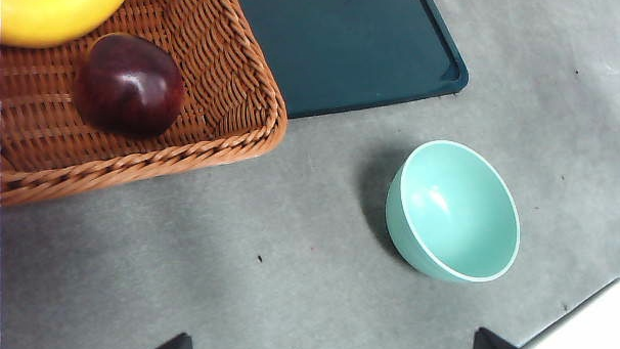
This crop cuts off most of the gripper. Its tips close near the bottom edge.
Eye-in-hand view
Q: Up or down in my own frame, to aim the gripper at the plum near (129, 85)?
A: up
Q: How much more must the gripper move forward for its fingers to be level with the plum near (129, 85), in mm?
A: 169
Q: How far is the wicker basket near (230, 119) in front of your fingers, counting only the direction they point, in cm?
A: 23.0
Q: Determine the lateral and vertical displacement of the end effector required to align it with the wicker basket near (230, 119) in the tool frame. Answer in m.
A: left: 0.075 and up: 0.031
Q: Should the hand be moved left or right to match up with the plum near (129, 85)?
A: left
